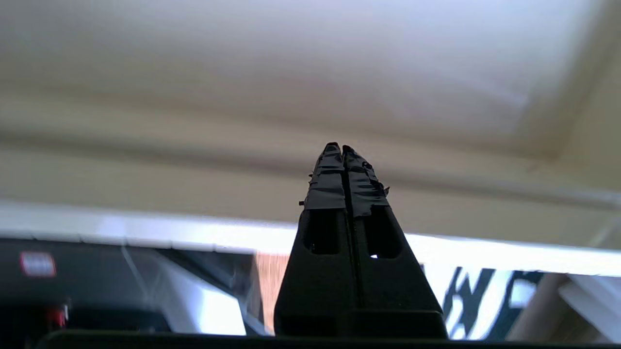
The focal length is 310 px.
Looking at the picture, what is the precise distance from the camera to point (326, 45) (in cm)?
21.1

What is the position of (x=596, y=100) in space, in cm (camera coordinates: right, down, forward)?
(22.2, -5.8, 23.8)

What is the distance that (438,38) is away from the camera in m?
0.21

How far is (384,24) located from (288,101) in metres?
0.08

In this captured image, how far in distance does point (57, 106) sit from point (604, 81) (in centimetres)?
39.6

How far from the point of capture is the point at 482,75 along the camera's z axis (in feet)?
0.74

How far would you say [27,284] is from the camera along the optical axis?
12.94 inches

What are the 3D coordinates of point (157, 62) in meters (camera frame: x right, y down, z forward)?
(-0.104, -0.076, 0.208)

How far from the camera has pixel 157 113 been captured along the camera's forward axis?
0.719 feet

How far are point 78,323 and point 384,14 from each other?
434 mm

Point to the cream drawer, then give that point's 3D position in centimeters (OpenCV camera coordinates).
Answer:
(310, 96), at (-0.1, -5.7, 22.5)

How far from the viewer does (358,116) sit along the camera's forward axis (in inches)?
9.17

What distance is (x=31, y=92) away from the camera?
209 mm

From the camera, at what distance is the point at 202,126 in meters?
0.22
